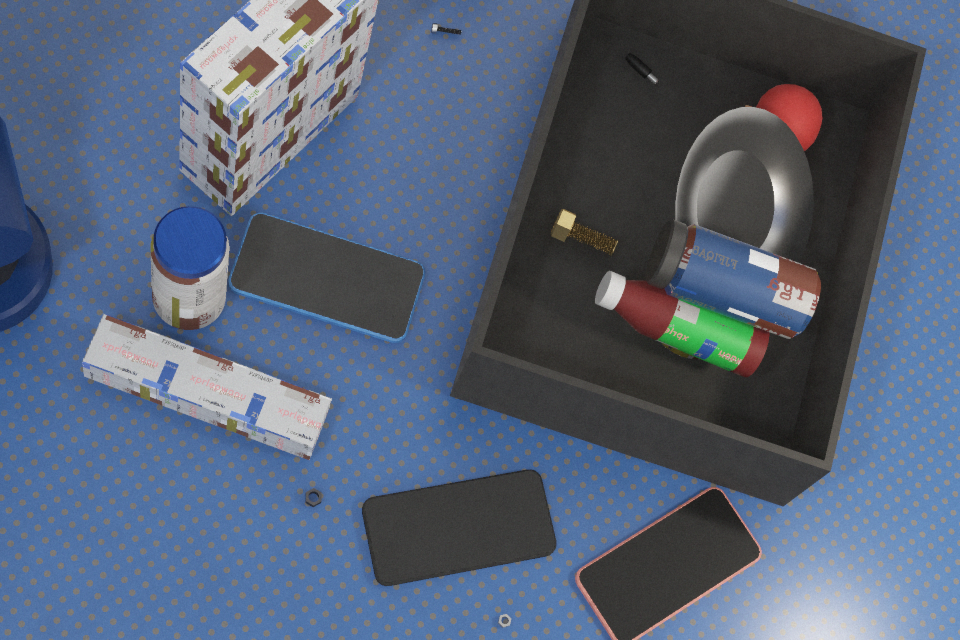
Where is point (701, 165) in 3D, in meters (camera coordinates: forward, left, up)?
(1.515, -0.186, 0.130)

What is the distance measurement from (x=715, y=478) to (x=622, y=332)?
15.0 cm

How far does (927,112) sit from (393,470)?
2.025 feet

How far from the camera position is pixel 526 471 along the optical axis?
1.51 meters

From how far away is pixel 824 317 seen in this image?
1.59 m

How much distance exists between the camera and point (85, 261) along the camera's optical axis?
4.970 ft

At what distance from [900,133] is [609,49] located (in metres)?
0.28

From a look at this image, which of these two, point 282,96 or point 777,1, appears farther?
point 777,1

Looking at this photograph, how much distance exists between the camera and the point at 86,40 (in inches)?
62.27

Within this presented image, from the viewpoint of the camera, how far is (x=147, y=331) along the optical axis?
4.794ft

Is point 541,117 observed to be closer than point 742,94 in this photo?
Yes

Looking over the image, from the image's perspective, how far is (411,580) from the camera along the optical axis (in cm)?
146.2

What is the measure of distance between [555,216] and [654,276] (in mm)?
169

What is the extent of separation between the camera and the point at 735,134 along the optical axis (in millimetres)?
1536

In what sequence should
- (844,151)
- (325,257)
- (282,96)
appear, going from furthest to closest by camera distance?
1. (844,151)
2. (325,257)
3. (282,96)

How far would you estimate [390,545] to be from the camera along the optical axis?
4.814ft

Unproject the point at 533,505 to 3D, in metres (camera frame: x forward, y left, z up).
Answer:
(1.497, -0.044, -0.154)

